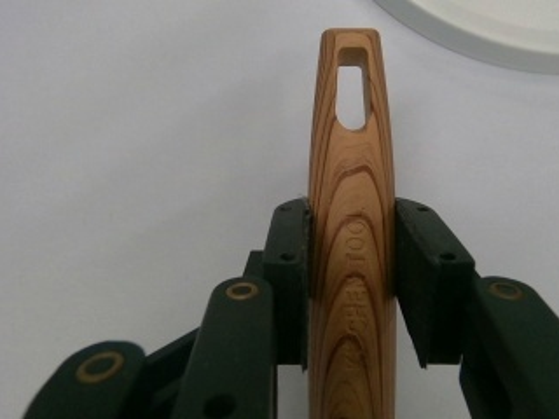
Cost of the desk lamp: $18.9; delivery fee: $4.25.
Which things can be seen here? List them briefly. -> Wooden handle, dark gripper jaws, white surface, curved white edge
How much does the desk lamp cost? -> The desk lamp costs $18.9.
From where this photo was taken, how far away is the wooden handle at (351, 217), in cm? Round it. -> Approximately 9 centimetres
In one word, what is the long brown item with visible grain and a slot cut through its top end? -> Handle
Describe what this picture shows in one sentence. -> A dark gripper holds a wooden handle between its jaws above a white surface, with a curved white object at the top right.
